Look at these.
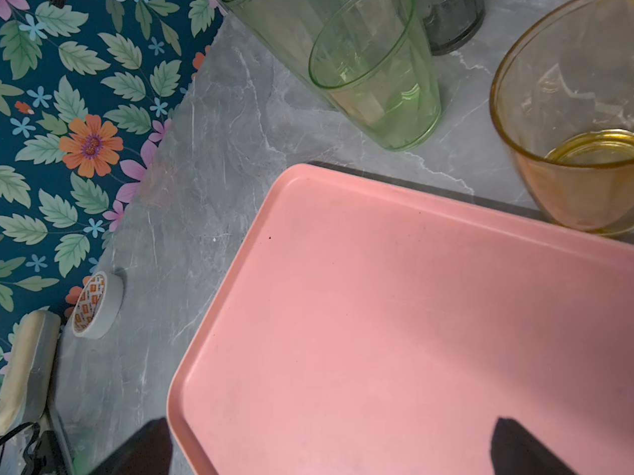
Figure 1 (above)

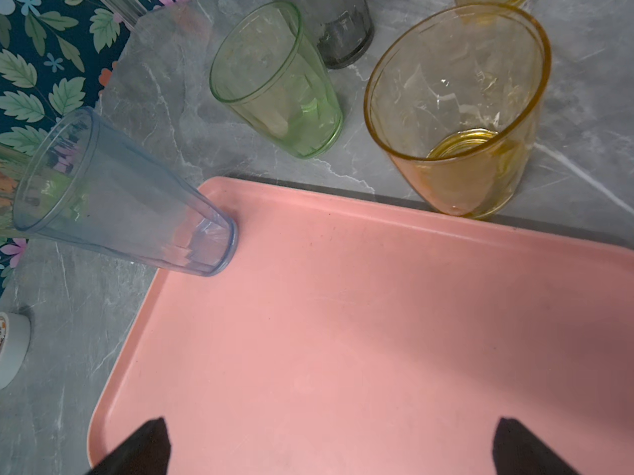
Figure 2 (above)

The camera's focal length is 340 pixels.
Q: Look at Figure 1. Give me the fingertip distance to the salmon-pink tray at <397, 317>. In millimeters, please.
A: 153mm
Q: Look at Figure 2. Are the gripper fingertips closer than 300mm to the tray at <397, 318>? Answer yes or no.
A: yes
